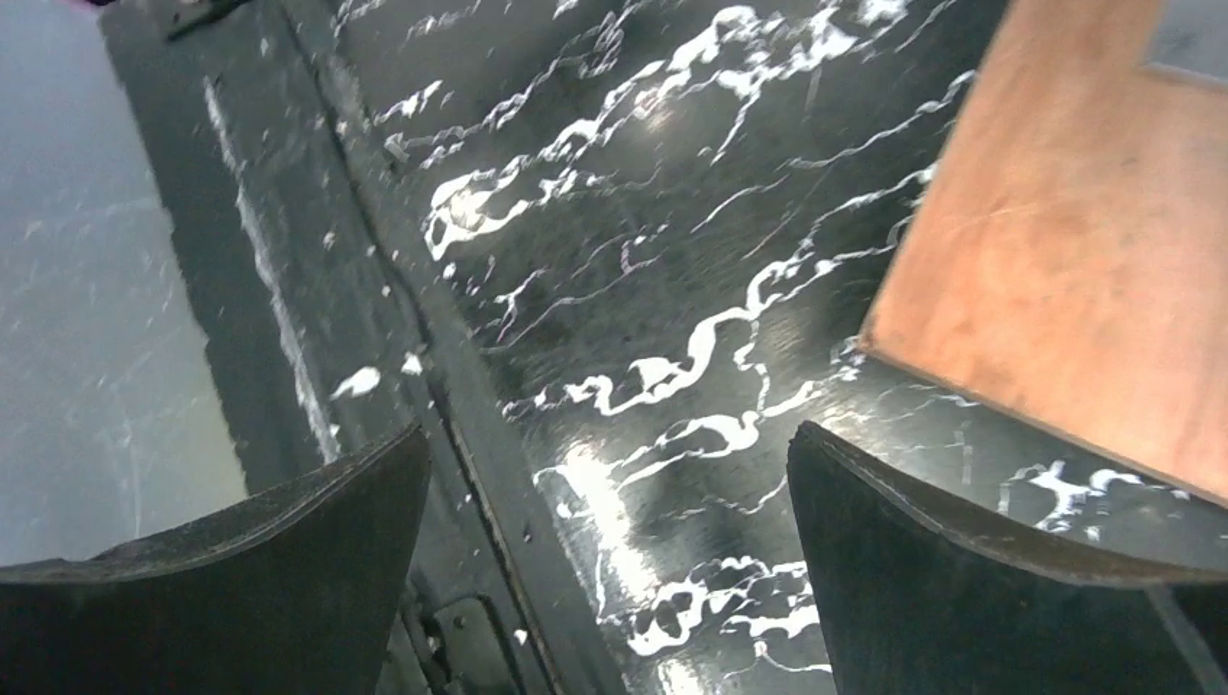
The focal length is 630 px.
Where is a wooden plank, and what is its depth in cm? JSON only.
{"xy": [1050, 304], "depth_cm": 27.3}
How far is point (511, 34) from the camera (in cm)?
36.8
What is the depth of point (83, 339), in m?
0.386
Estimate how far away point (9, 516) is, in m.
0.372
